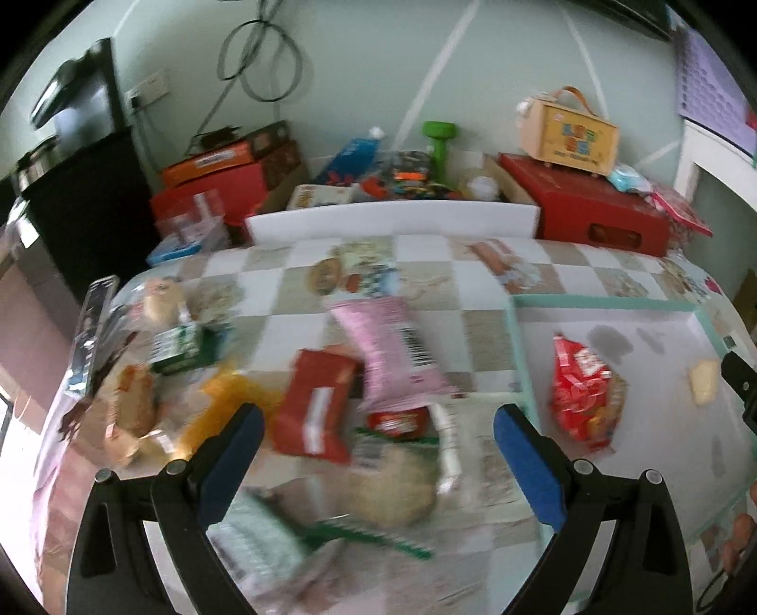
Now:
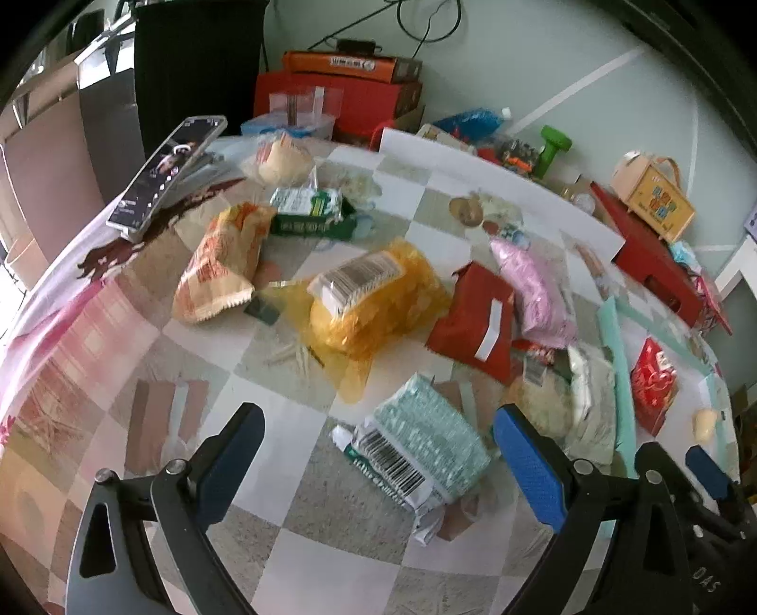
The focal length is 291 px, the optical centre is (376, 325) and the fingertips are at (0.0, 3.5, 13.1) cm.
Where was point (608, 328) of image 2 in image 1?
[513, 341]
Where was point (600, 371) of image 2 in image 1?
[480, 419]
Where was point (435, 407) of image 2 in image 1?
[255, 516]
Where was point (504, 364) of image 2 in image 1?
[340, 453]
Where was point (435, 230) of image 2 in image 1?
[290, 315]
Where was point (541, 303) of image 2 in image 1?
[376, 371]
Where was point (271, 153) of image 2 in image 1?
[145, 303]
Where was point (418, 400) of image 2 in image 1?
[241, 510]
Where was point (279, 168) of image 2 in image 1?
[156, 313]
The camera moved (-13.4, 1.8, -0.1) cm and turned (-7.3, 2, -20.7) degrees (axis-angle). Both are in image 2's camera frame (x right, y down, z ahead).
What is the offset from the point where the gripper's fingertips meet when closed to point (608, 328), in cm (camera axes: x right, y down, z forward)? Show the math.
In image 1: (513, 341)
Lens distortion: too large to triangulate
Estimated depth ≈ 21.8 cm
Right of the camera ≈ 22.7 cm
Down from the camera ≈ 0.3 cm
Offset = (right, down, depth) - fingertips = (22.7, 0.3, 21.8) - (0.0, 3.5, 13.1) = (22.7, -3.2, 8.7) cm
Would the fingertips close on that exact spot? no
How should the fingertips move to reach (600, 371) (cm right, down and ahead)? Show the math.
In image 1: (480, 419)
Lens distortion: too large to triangulate
Estimated depth ≈ 17.3 cm
Right of the camera ≈ 17.1 cm
Down from the camera ≈ 3.5 cm
Offset = (right, down, depth) - fingertips = (17.1, 3.5, 17.3) - (0.0, 3.5, 13.1) = (17.1, 0.0, 4.2) cm
Would the fingertips close on that exact spot? no
